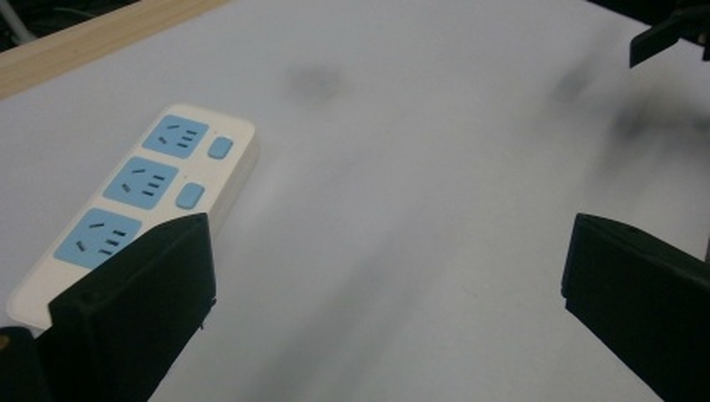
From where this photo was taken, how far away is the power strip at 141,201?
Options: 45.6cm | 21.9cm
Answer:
21.9cm
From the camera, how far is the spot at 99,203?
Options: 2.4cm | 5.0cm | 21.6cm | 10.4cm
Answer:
21.6cm
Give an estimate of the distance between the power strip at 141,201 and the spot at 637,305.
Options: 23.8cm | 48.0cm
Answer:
23.8cm
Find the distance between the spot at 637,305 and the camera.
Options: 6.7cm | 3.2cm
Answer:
6.7cm
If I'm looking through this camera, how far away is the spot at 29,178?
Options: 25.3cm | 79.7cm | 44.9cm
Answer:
25.3cm
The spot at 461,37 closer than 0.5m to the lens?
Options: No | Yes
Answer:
Yes
